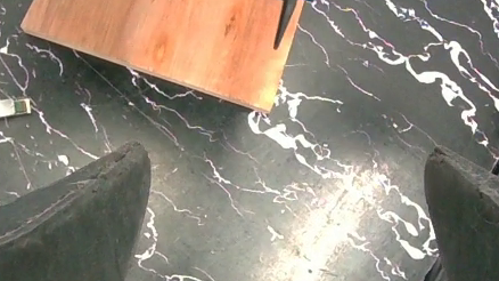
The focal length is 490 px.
How far does the TCP still need to travel forward to reach the level of the brown wooden board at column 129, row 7, in inches? Just the number. Answer: 9.9
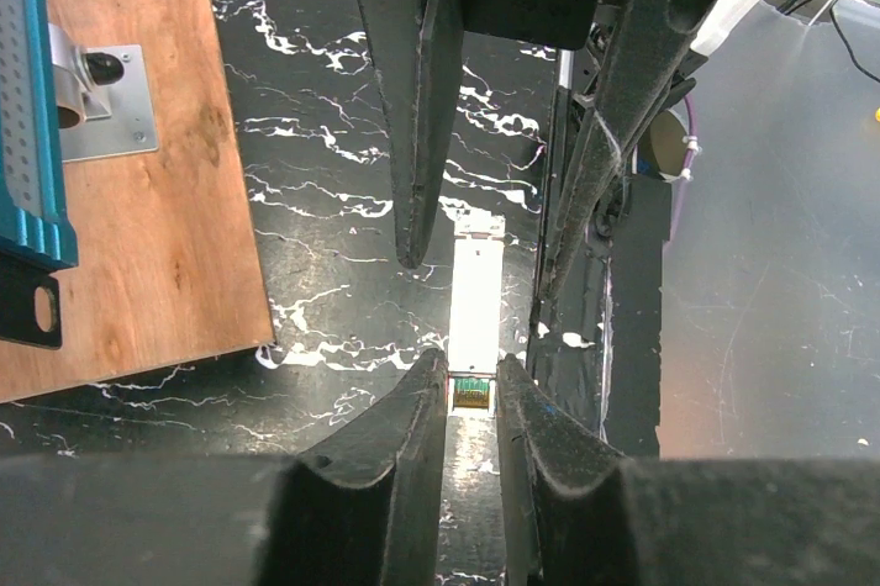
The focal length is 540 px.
How far does the TCP still need to travel forward to reach the level of the small metal bracket at column 119, row 135, in inches? Just the number. Answer: 11.1
